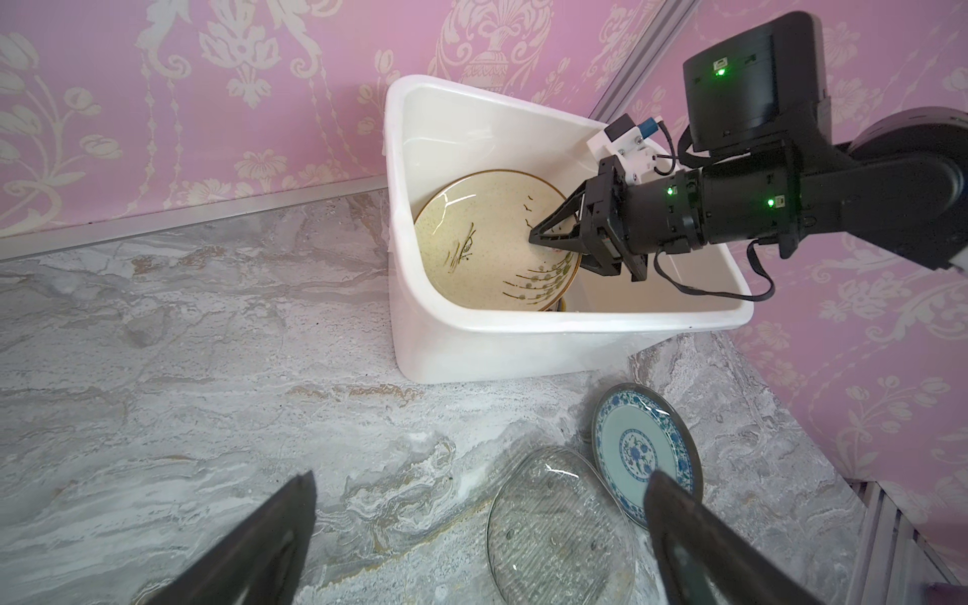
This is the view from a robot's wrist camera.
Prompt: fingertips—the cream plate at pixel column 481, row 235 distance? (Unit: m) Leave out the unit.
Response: 0.302

